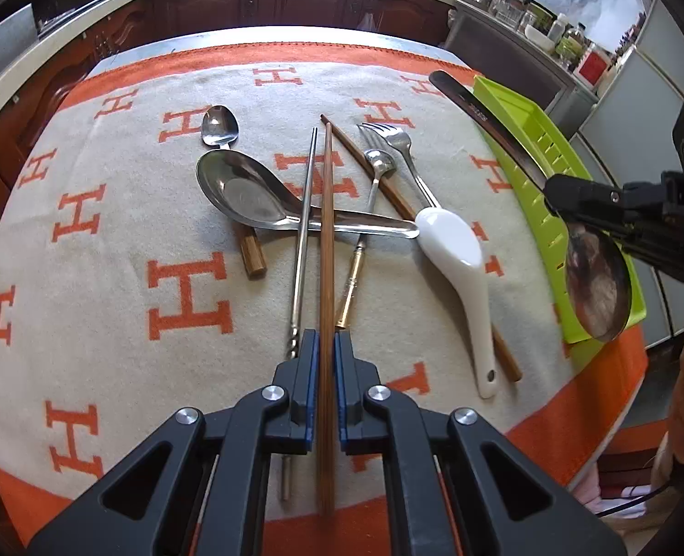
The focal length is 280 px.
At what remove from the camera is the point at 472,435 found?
58 mm

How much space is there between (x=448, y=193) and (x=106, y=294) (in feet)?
0.772

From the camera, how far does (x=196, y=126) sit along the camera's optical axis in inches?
6.88

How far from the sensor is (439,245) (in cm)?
14.7

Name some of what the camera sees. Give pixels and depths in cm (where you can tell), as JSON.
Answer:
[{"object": "big steel spoon", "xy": [243, 193], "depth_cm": 13.6}, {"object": "metal chopstick", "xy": [302, 243], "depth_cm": 14.7}, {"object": "wooden chopstick", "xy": [325, 247], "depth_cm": 14.5}, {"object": "cream blanket", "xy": [106, 257], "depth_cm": 12.2}, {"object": "dark-handled spoon", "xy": [598, 284]}]

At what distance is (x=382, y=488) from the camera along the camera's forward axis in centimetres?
10.7

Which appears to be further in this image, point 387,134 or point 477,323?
point 387,134

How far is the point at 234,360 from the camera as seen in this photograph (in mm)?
120

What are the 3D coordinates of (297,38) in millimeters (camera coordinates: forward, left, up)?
(284, 58, 334)

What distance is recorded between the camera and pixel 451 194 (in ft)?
0.637

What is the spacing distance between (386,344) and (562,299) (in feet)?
0.501

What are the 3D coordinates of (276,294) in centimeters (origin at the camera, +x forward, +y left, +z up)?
(13.7, 3.2, -0.9)

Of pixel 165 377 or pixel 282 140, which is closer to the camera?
pixel 165 377

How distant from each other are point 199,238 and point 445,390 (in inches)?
6.16

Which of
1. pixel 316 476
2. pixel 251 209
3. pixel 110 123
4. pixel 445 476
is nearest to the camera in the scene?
pixel 445 476

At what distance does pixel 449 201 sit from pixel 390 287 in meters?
0.088

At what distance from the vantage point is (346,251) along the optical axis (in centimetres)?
15.6

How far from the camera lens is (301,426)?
0.070m
